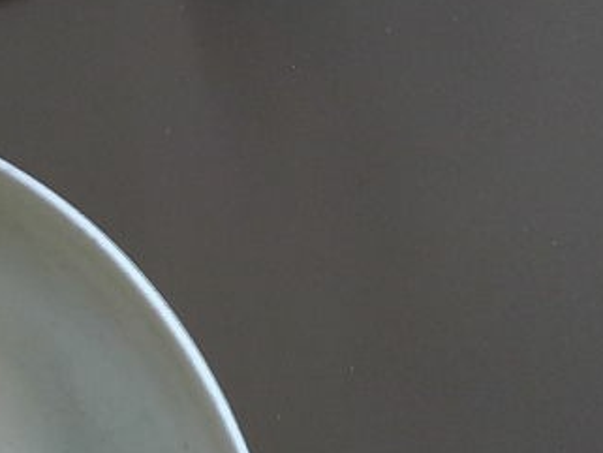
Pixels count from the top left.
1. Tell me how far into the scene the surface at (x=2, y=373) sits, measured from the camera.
I'd estimate 0.194 m.
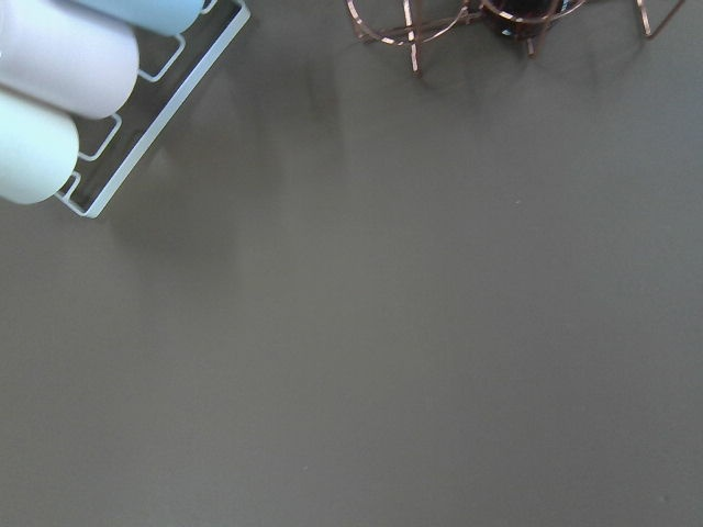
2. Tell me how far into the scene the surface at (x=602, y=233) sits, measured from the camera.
I'd estimate 0.380 m.
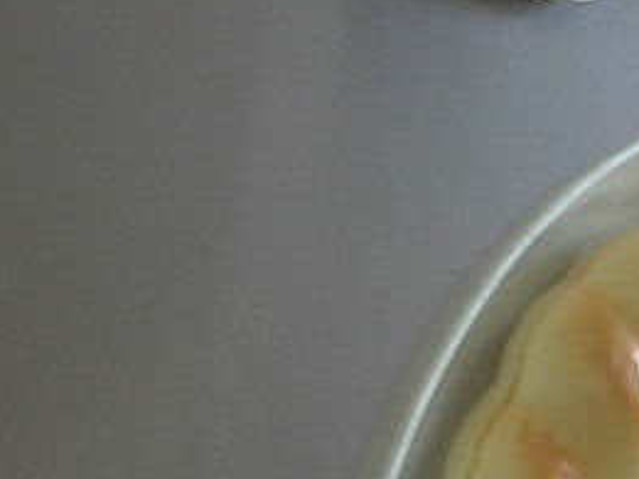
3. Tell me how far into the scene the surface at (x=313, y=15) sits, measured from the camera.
I'd estimate 0.424 m.
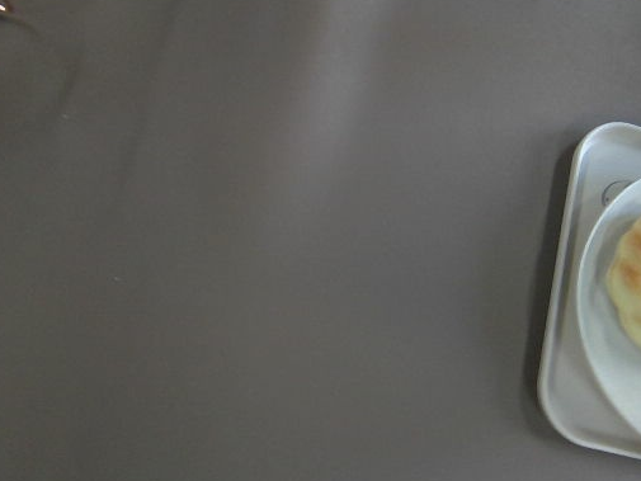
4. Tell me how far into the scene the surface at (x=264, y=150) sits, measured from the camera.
I'd estimate 0.364 m.
